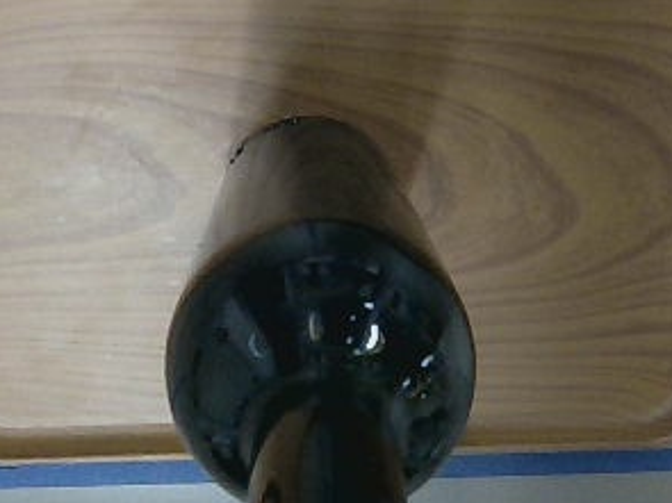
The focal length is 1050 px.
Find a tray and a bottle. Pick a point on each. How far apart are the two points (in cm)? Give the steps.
Tray: pixel (529, 26), depth ≈ 37.9 cm
Bottle: pixel (322, 367), depth ≈ 21.3 cm
Gap in the image plane ≈ 12.2 cm
Depth gap = 37.9 − 21.3 = 16.6 cm
Distance = √(gap in the image plane² + depth gap²) = √(12.2² + 16.6²) = 20.6 cm
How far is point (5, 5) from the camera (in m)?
0.37
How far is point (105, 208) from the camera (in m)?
0.39
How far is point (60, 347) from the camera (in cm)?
40.7
